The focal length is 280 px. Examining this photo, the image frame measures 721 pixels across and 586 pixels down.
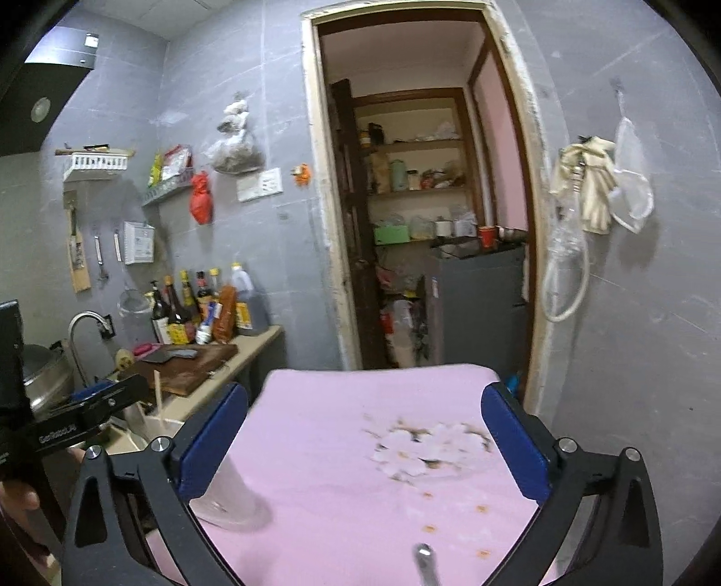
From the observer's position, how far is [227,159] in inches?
29.83

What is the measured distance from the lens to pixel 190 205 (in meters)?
0.838

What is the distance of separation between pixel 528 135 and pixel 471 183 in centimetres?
120.7

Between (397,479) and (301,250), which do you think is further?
(301,250)

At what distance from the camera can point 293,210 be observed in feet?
2.840

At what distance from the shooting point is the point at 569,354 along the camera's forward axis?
792 mm

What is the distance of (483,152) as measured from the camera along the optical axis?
5.410ft

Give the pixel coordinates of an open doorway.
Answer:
(428, 226)

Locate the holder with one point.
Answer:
(228, 493)

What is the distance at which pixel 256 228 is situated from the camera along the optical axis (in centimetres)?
89.8

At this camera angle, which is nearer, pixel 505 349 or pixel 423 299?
pixel 505 349

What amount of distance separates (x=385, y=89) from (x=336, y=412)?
221.5cm

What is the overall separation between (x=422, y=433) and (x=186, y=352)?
68.7cm

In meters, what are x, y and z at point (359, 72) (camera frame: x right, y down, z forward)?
(-0.008, -1.775, 1.718)

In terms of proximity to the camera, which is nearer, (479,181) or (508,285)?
(508,285)

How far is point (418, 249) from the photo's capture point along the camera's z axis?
207.9cm

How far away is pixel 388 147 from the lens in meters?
1.926

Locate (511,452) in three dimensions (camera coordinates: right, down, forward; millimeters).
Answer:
(52, 54, 74)

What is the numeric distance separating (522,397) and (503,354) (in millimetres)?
291

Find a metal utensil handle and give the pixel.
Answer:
(426, 566)
